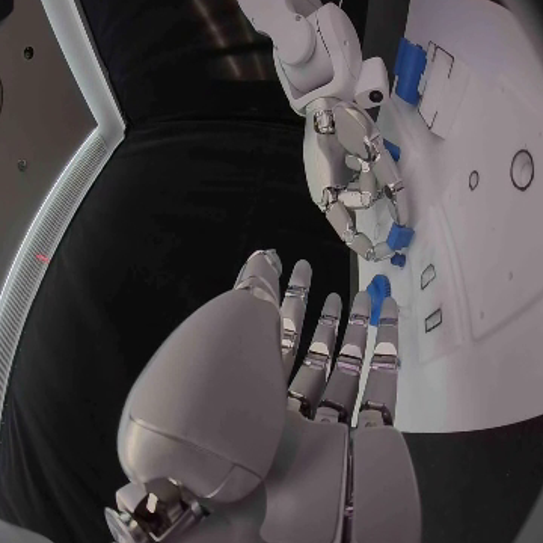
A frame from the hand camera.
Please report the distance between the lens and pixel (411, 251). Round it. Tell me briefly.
In camera coordinates, pixel (411, 251) has a depth of 0.21 m.
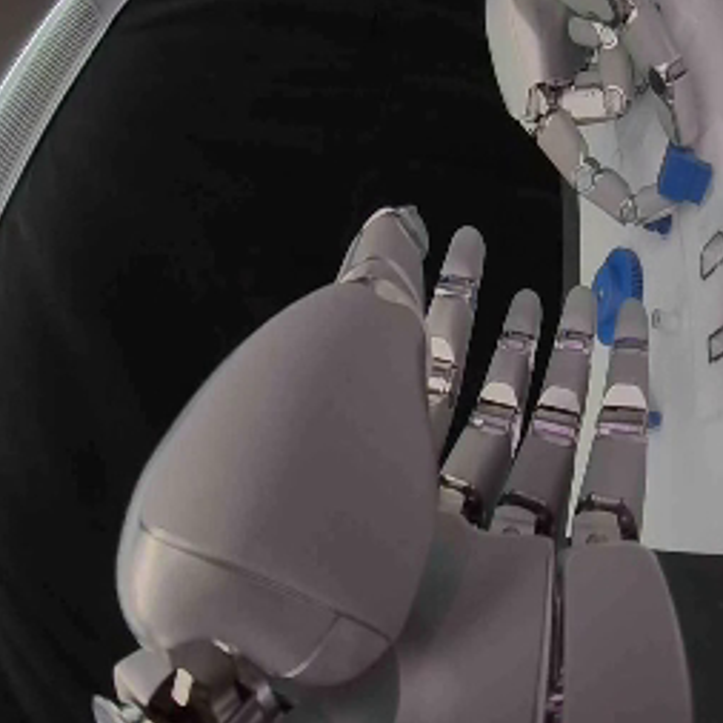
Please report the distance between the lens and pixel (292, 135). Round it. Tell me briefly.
In camera coordinates, pixel (292, 135) has a depth of 0.74 m.
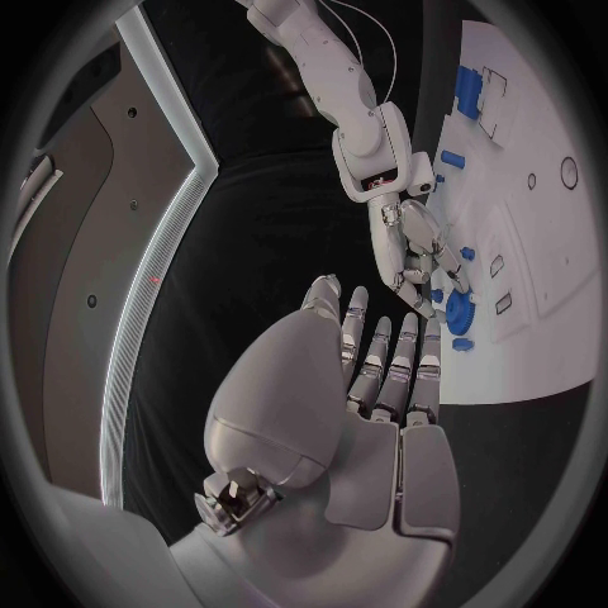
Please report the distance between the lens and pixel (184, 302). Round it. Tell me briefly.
In camera coordinates, pixel (184, 302) has a depth of 0.91 m.
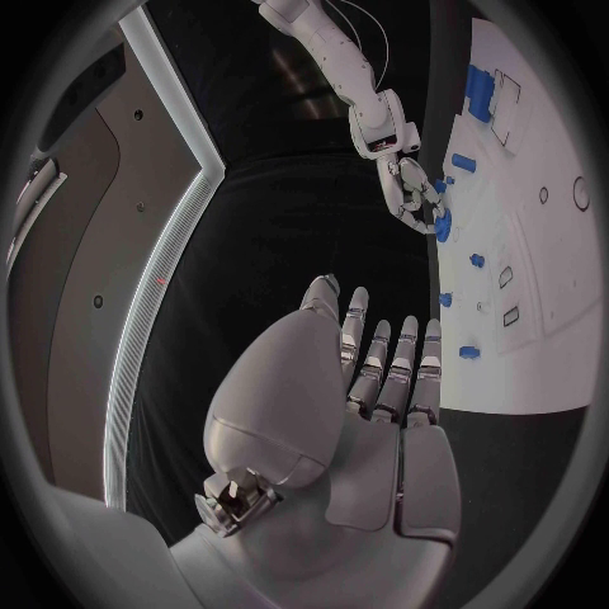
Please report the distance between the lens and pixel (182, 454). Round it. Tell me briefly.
In camera coordinates, pixel (182, 454) has a depth of 0.65 m.
